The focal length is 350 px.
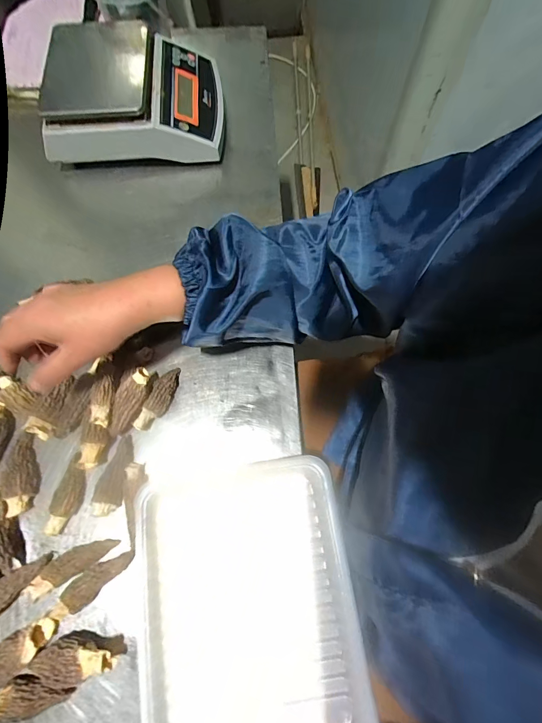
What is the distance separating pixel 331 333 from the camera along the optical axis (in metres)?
0.380

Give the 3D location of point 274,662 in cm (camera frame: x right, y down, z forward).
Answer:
(0.4, 29.2, 34.3)

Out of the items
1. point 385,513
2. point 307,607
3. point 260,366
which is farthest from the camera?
point 260,366

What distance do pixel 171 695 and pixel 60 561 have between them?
0.166 meters

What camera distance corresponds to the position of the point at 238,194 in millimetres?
529

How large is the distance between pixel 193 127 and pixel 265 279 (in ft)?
1.115

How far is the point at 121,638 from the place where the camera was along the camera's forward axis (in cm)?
35.3

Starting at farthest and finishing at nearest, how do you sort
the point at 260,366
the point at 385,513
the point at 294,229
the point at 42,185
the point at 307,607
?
1. the point at 42,185
2. the point at 260,366
3. the point at 307,607
4. the point at 294,229
5. the point at 385,513

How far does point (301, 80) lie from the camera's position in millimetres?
1427

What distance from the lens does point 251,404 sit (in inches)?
16.75

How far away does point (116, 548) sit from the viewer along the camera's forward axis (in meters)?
0.370

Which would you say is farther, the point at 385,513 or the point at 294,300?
the point at 294,300

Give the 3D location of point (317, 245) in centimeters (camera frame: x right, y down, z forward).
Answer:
(4.1, -10.2, 31.3)

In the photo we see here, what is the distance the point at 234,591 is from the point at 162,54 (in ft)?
2.345

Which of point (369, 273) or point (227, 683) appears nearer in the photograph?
point (369, 273)

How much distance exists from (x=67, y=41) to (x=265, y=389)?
545 mm

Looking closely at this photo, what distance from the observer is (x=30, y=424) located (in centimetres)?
38.1

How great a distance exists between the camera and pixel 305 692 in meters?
0.331

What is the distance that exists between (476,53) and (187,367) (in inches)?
29.58

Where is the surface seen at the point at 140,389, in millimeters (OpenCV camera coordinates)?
(-142, 31, 386)

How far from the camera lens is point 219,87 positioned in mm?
553

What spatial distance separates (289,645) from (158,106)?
66.5 centimetres

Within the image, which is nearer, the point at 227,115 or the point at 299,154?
the point at 227,115
